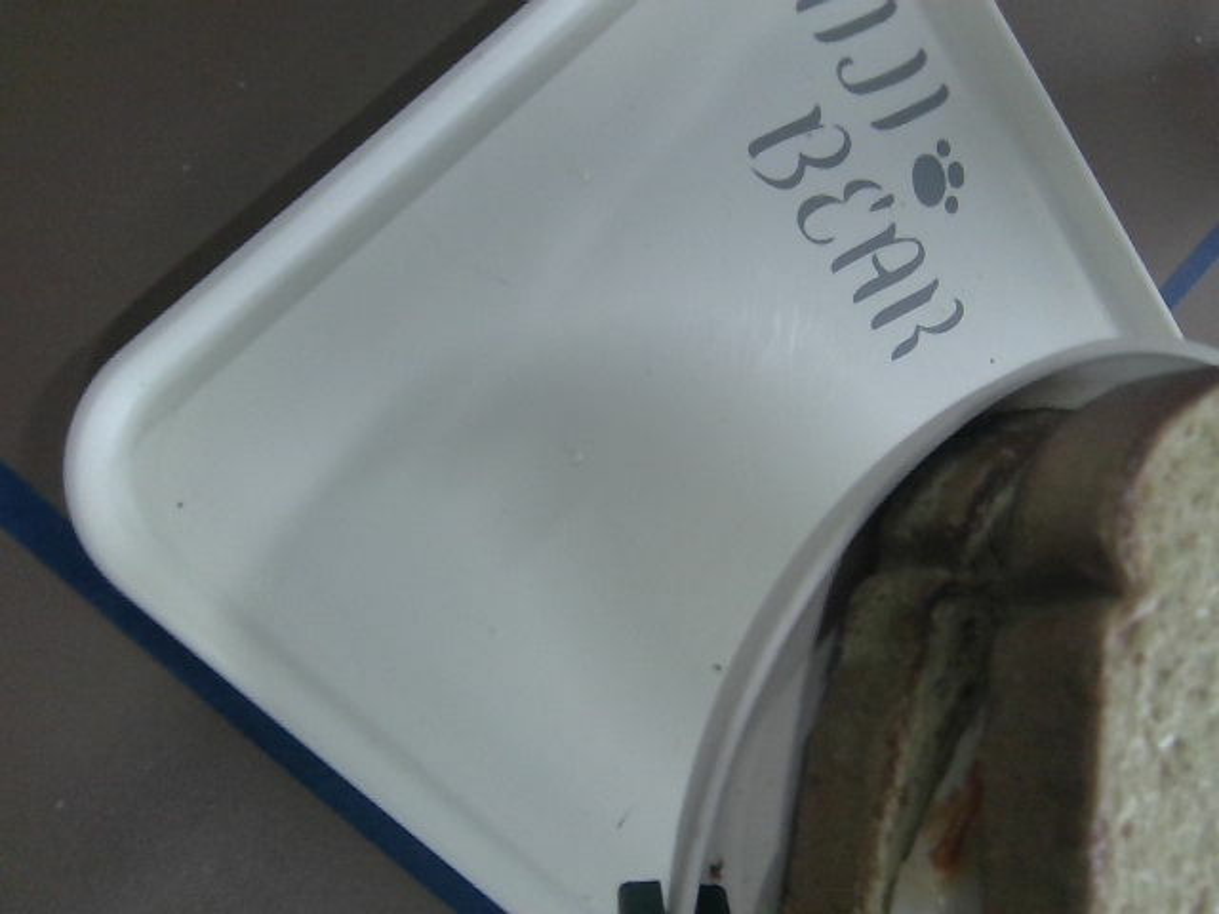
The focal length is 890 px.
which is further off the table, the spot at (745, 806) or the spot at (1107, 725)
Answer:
the spot at (1107, 725)
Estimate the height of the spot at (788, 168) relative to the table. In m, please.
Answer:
roughly 0.000 m
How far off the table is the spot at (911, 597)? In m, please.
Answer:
roughly 0.105 m
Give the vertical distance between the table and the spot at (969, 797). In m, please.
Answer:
roughly 0.122 m
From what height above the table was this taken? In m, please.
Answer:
roughly 0.215 m
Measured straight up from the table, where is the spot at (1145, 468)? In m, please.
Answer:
roughly 0.129 m
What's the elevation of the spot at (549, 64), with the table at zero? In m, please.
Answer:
roughly 0.000 m
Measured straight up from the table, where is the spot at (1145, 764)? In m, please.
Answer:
roughly 0.135 m
